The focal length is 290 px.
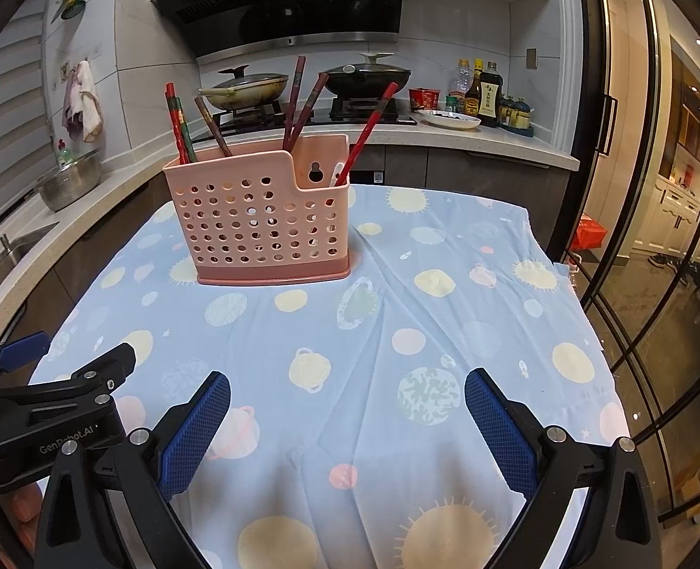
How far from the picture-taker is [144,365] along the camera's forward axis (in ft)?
0.741

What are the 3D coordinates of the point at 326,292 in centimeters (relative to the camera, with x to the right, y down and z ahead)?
(-2.4, 0.8, 30.4)

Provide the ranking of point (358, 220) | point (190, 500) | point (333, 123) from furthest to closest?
point (333, 123), point (358, 220), point (190, 500)

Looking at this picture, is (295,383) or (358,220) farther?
(358,220)

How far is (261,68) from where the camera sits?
1.005m

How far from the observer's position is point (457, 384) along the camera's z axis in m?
0.217

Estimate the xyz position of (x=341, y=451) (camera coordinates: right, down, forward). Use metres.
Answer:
(-0.006, 0.115, 0.179)

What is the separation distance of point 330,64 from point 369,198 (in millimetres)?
997

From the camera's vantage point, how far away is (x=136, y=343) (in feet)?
0.805

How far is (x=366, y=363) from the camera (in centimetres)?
23.6

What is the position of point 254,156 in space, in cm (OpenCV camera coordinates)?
(-8.2, -11.0, 22.5)

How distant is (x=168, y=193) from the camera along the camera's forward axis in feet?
2.575

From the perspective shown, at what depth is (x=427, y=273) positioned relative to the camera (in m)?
0.326

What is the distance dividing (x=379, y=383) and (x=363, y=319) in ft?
0.233

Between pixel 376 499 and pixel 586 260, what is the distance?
86.04 inches

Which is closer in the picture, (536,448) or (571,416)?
(536,448)

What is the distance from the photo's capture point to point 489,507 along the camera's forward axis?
0.137 metres

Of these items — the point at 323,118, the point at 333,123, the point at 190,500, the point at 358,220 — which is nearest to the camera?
the point at 190,500

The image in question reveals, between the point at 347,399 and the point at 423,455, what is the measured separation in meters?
0.072

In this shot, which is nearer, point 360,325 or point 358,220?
point 360,325

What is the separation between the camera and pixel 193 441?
0.235 feet

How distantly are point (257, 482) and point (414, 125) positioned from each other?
35.32 inches

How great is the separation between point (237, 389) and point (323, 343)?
85mm
